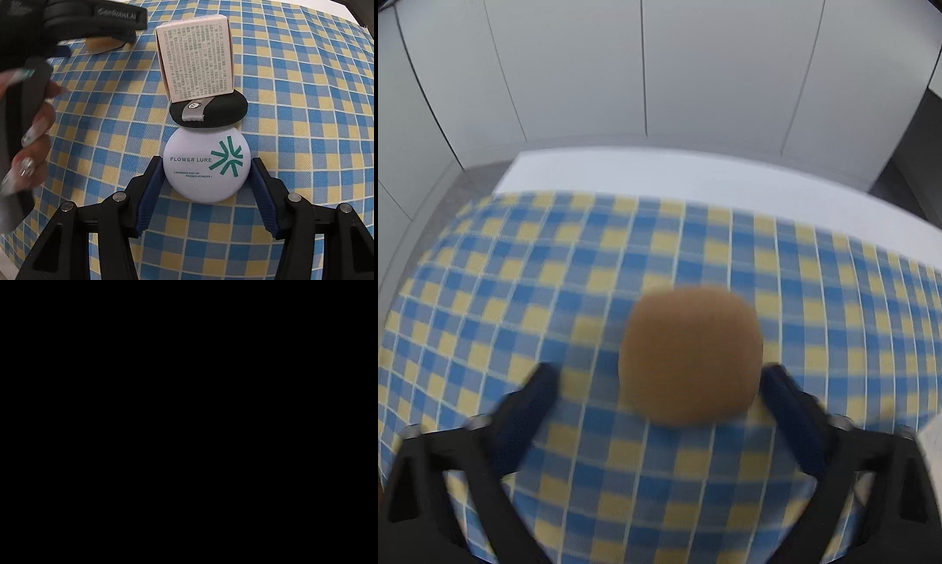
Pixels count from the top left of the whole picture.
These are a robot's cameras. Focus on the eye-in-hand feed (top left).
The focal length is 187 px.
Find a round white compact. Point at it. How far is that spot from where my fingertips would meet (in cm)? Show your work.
Where the fingertips would meet: at (206, 165), depth ≈ 12.9 cm
Round white compact: at (207, 164), depth ≈ 10.9 cm
Forward = object depth − fingertip depth = 10.9 − 12.9 = -2.0 cm
Right of the fingertips ≈ 0.0 cm
Down from the fingertips ≈ -0.6 cm
Total distance = √(forward² + right² + down²) = √((-2.0)² + 0.0² + (-0.6)²) = 2.1 cm
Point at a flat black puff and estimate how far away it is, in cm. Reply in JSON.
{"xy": [207, 110], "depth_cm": 11.3}
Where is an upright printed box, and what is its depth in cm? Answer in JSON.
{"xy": [196, 59], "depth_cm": 10.5}
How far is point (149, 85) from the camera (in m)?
0.151
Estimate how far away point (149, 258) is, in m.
0.090
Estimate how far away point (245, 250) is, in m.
0.092
